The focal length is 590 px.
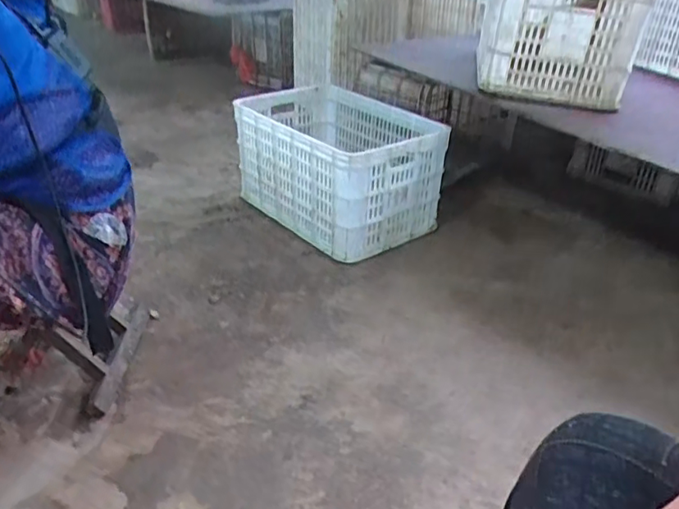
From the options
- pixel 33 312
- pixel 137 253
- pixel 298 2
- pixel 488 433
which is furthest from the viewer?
pixel 298 2

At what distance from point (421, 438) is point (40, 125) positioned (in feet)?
2.484

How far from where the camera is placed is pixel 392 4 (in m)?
2.162

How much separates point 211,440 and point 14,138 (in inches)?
21.86

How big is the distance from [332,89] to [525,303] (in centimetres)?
86.8

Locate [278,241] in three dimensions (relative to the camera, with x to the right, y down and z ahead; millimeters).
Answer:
(-166, -35, 1594)

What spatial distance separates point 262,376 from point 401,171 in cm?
65.0

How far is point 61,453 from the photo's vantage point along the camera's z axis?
0.957 m

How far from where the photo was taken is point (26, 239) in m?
0.743

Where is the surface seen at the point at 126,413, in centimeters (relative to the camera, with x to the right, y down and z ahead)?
(-37.4, 27.9, 103.2)

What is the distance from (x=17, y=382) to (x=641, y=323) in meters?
1.347

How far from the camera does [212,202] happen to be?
1.741m

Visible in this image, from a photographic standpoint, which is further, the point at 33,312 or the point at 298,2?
the point at 298,2

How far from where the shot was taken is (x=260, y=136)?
1601mm

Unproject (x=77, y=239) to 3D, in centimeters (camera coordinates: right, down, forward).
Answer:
(-36.4, -2.1, 81.6)

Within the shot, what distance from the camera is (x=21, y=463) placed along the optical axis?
934 millimetres

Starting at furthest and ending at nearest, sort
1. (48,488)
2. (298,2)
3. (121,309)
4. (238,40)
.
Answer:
(238,40), (298,2), (121,309), (48,488)

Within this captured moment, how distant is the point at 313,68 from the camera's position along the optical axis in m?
2.326

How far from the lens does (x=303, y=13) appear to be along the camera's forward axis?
2235mm

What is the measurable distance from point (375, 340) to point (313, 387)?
0.714ft

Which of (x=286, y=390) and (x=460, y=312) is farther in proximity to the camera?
(x=460, y=312)

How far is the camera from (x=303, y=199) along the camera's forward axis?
156.4cm

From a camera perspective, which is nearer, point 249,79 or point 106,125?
point 106,125
